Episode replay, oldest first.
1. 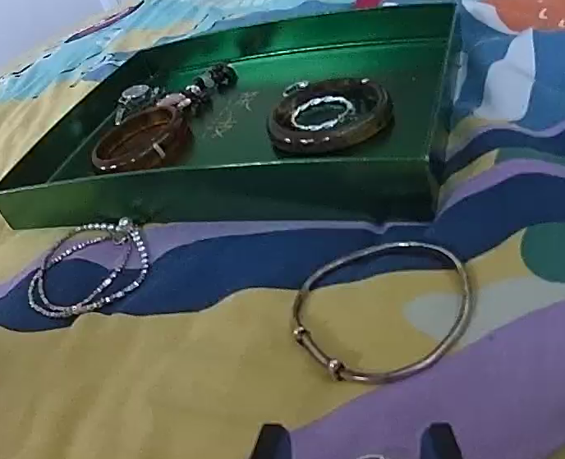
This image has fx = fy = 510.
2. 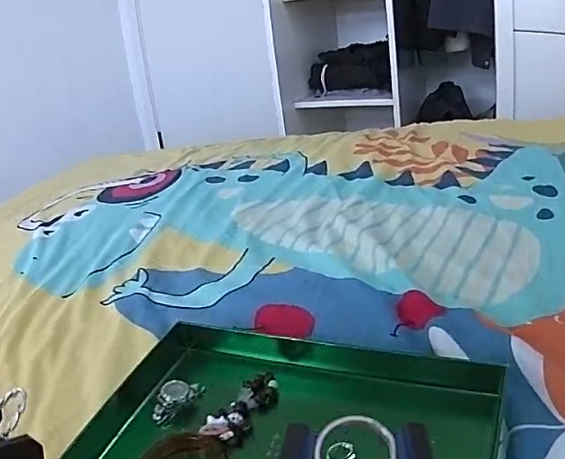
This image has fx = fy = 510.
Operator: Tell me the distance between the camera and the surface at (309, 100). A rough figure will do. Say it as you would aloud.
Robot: one hundred seventy-four centimetres
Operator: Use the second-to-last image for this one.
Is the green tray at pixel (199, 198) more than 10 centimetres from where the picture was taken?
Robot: yes
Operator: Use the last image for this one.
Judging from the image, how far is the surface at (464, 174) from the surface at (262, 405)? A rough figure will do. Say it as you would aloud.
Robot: fifty-six centimetres
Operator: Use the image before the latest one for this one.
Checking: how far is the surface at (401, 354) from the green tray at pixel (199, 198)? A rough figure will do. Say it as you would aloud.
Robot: thirteen centimetres
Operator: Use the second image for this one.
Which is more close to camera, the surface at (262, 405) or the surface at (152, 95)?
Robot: the surface at (262, 405)
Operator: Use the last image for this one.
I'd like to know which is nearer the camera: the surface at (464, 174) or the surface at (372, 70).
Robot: the surface at (464, 174)
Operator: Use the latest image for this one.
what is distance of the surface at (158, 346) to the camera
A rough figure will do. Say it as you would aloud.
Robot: forty-four centimetres
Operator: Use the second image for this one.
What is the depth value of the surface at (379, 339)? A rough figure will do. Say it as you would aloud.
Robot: forty-three centimetres
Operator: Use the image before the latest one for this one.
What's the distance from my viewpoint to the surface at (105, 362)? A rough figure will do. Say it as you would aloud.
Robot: twenty-one centimetres
